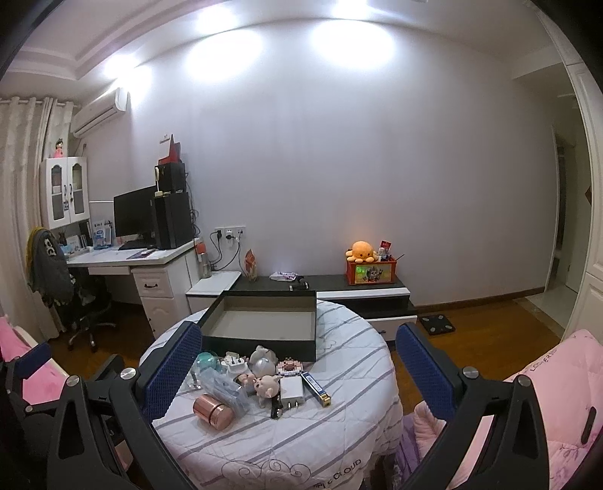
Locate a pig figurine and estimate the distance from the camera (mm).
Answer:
(268, 385), 339 mm

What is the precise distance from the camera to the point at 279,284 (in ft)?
5.242

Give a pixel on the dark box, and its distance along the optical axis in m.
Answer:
[260,324], 0.590 m

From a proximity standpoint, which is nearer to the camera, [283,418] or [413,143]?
[283,418]

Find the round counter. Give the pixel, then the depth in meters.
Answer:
(332, 426), 0.287 meters

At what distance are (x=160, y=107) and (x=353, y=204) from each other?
182.8 centimetres

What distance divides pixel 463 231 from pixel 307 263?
4.426 feet

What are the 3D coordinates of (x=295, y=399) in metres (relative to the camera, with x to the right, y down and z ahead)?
(-0.003, 0.235, 0.337)

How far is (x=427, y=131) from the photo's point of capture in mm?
1388

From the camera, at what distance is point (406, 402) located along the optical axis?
96.6 centimetres

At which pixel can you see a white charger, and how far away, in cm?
(291,390), 35.0 cm

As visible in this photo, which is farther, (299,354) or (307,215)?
(307,215)

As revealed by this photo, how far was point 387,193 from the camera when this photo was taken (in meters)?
1.551

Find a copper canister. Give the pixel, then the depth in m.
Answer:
(214, 411), 0.283 m

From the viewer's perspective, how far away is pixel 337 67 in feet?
4.259

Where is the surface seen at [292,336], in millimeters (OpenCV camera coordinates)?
(-11, 187, 538)

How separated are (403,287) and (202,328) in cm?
130.8

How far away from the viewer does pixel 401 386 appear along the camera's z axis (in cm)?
107.8

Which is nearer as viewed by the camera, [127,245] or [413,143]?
[413,143]

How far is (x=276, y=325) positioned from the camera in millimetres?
587

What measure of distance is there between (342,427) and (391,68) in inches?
83.38

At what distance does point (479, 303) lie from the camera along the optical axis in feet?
5.696
